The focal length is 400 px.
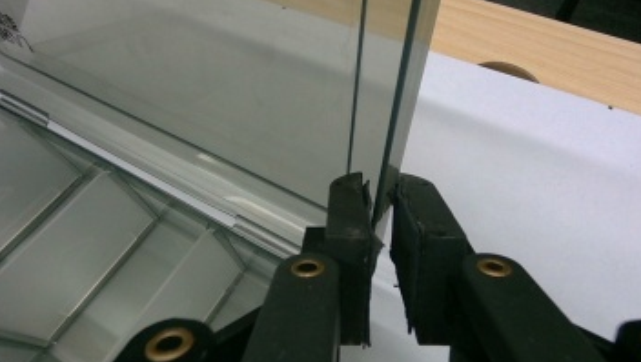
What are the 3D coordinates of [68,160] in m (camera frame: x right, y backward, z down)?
(-0.114, -0.186, -0.009)

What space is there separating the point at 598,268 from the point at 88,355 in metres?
0.203

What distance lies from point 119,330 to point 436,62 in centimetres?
20.2

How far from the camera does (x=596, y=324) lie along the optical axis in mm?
144

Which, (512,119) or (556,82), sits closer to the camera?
(512,119)

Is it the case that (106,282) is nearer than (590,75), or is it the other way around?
(106,282)

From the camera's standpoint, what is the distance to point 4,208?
0.562ft

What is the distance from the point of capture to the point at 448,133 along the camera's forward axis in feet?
0.643

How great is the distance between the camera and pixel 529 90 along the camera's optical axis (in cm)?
20.4

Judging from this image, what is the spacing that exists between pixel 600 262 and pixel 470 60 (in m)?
0.152

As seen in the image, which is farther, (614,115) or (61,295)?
(614,115)

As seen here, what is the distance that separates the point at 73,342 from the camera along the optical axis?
0.513 ft

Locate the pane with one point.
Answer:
[186, 82]

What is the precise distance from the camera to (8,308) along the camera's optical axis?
134 mm

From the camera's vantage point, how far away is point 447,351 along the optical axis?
0.144 metres

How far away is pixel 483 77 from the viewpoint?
21.3 centimetres

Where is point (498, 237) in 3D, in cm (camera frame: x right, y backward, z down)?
(7.6, -16.5, 2.4)

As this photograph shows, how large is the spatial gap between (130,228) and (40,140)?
0.052 meters
